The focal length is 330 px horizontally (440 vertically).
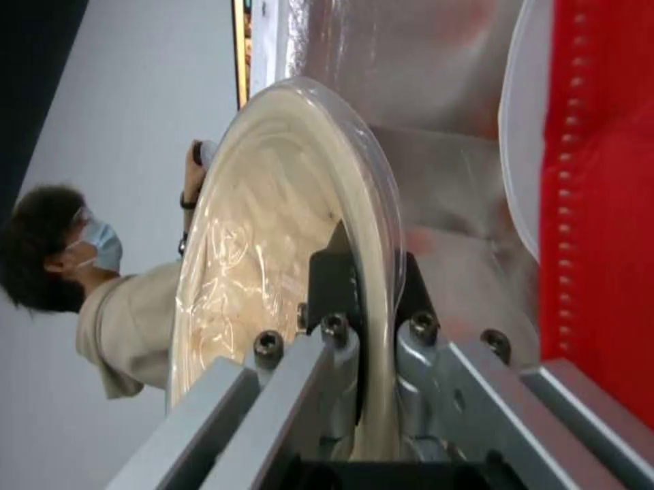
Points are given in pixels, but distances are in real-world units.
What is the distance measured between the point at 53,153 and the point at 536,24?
363.6 cm

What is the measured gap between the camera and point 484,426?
76 millimetres

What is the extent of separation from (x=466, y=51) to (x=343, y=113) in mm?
248

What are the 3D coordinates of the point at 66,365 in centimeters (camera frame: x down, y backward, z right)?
(65.2, -232.1, -186.8)

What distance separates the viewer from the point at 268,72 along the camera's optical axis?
309 mm

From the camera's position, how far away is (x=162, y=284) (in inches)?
33.05

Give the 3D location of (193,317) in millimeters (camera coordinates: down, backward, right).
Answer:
(35, -209, -85)

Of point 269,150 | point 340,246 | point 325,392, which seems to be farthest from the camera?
point 269,150

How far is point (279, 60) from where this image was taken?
1.019 ft

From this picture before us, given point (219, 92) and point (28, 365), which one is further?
point (219, 92)

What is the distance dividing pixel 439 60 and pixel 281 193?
0.764ft

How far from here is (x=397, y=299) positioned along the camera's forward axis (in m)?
0.11

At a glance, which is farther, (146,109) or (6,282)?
(146,109)

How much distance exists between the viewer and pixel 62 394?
2.26m

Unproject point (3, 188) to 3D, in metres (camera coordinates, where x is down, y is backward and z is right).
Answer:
(-0.359, -2.800, -2.791)

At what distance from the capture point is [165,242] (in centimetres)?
275.4

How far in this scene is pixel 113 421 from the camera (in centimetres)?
224.7

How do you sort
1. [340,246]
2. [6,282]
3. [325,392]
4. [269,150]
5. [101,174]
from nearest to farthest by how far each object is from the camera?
[325,392] < [340,246] < [269,150] < [6,282] < [101,174]

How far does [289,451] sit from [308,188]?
4.37 inches

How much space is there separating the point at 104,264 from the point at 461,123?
1127 millimetres

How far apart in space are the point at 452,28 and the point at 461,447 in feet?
1.03

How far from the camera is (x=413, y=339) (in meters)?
0.10

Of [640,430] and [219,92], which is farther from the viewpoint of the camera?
[219,92]
